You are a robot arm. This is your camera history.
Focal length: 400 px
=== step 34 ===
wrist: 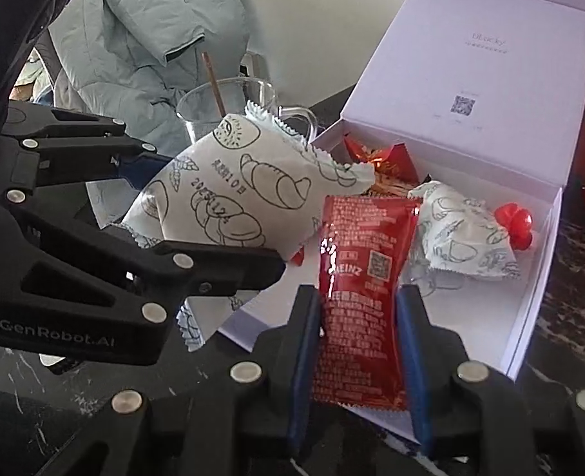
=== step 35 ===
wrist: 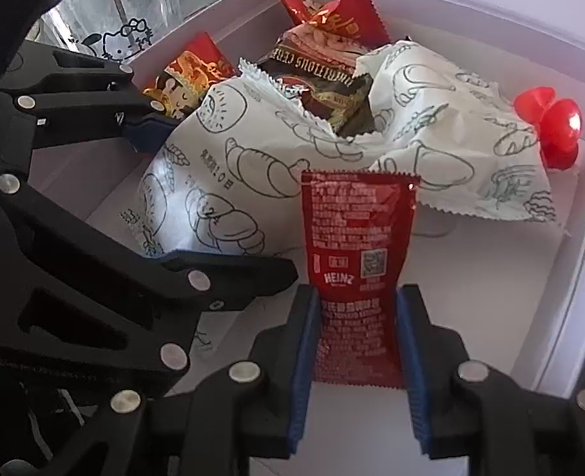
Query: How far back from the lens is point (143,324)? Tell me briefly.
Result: 0.101 metres.
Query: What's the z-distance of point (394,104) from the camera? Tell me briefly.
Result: Somewhere near 0.149 metres.
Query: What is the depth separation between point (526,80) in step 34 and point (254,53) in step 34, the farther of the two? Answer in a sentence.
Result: Point (254,53) in step 34 is farther by 0.641 metres.
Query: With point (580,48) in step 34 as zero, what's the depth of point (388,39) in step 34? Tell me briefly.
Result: Around 0.094 metres deeper.
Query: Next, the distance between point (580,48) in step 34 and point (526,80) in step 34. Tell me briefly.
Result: Close to 0.081 metres.
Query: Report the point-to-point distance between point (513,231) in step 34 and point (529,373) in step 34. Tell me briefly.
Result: 0.111 metres
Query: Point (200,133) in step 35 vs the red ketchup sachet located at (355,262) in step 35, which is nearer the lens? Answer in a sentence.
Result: It's the red ketchup sachet located at (355,262) in step 35.
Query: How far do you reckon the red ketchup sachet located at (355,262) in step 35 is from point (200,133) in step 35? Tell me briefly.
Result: 0.075 metres or so.
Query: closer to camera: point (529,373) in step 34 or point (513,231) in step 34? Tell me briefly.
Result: Closer: point (529,373) in step 34
